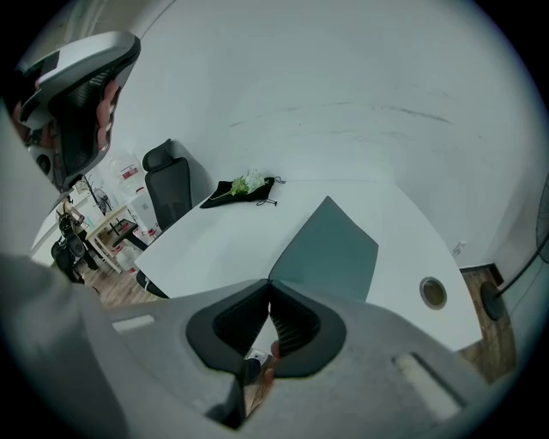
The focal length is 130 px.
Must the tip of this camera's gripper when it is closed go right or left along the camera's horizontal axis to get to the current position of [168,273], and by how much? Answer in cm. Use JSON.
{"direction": "left", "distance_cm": 26.5}

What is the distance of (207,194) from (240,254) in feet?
2.338

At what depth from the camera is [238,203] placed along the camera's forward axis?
516 mm

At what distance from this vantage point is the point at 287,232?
0.326 m

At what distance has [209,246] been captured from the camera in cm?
33.5

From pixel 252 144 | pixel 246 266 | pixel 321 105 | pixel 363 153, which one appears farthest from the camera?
pixel 252 144

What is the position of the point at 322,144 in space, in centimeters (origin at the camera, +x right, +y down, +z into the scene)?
(20.6, -29.2, 46.9)

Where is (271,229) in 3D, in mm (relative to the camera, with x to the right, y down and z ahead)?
(-2, 35, 350)

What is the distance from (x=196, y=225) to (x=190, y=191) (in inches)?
17.66

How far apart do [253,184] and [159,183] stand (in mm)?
808

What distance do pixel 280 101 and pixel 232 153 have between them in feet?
1.089

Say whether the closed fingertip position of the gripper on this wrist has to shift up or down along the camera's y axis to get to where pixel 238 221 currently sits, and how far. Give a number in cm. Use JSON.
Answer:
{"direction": "up", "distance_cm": 3.6}

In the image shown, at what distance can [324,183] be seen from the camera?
0.530 m

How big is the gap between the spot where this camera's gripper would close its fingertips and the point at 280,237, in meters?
0.213

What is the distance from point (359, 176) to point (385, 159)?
13.2 cm

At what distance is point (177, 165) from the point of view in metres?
0.683

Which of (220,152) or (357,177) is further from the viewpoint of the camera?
(220,152)

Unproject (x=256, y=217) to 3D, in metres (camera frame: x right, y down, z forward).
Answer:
(-0.048, 0.003, 0.410)

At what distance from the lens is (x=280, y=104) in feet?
1.395

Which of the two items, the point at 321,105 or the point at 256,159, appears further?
the point at 256,159

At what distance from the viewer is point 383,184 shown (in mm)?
438

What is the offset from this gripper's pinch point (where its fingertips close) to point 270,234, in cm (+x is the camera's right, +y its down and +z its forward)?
(0.3, -0.6, 22.6)

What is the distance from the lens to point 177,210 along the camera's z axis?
807mm

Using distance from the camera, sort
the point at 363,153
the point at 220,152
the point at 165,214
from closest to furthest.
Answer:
1. the point at 363,153
2. the point at 220,152
3. the point at 165,214

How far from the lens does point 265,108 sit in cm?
45.0

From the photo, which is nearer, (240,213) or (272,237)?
(272,237)

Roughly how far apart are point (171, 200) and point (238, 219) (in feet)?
2.374
